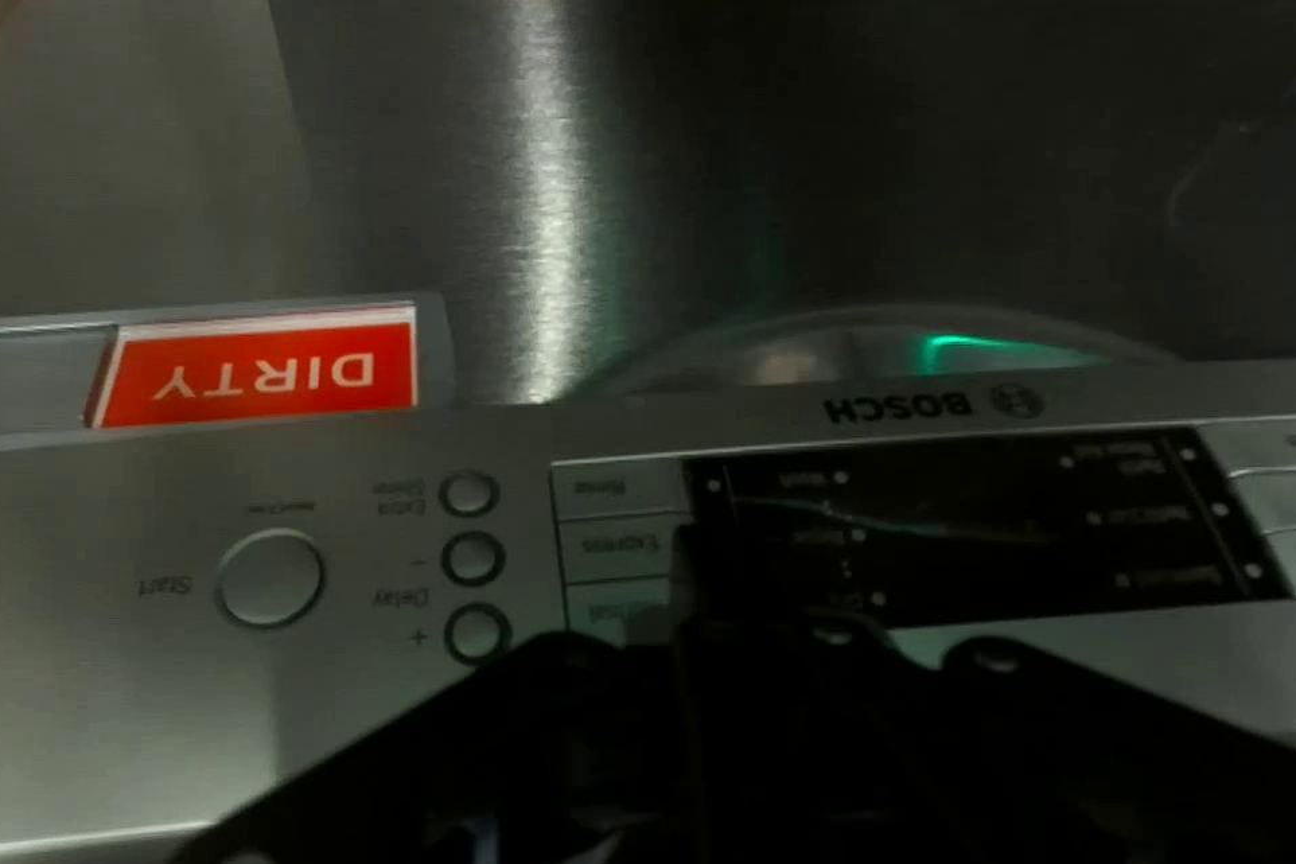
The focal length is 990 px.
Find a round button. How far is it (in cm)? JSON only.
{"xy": [268, 569], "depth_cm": 19.9}
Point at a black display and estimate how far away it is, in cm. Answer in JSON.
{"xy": [956, 529], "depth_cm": 20.7}
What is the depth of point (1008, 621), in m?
0.195
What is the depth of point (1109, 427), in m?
0.224
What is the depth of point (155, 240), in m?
0.288
